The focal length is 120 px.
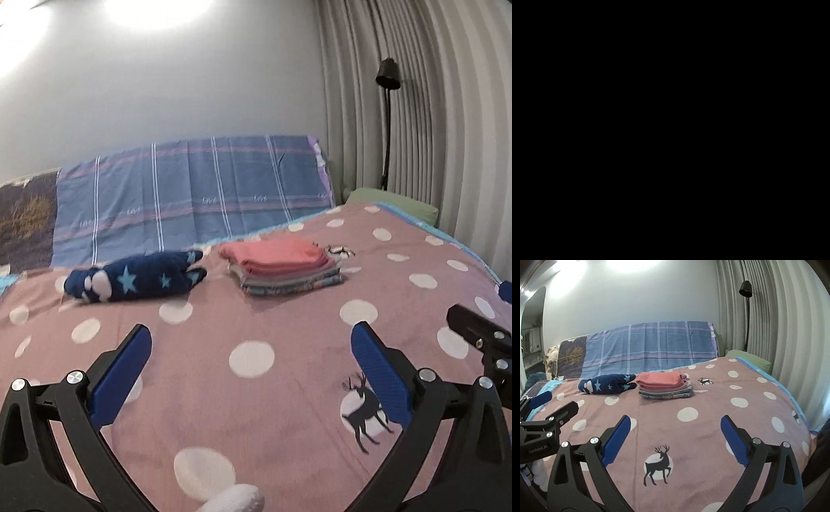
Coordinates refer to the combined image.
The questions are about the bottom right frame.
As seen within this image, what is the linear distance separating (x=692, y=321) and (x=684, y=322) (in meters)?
0.103

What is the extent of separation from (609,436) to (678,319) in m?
1.456

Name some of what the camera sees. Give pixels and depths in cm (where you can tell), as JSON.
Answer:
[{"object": "green pillow", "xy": [749, 358], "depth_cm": 82.6}, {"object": "black floor lamp", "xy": [746, 288]}, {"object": "curtain", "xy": [781, 328]}]

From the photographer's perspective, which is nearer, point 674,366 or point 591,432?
point 591,432

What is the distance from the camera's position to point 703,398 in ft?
1.493

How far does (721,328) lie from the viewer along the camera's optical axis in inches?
55.32

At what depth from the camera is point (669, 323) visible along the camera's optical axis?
1.187 meters

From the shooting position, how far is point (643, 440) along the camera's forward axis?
0.293 metres

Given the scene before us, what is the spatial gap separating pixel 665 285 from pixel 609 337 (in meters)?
0.919

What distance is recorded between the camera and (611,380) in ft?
1.659

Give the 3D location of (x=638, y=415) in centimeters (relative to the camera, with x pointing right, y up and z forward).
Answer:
(-13.2, -11.2, 39.1)

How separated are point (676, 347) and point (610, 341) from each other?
0.705 metres

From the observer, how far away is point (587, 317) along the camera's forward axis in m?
1.019

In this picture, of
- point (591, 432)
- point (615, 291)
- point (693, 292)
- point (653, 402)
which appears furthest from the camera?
point (693, 292)

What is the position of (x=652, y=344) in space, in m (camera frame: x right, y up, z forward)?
(-0.226, 0.383, 1.129)

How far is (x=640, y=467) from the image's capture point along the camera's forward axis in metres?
0.218

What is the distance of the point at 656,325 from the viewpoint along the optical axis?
1.163m

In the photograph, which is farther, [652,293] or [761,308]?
[652,293]
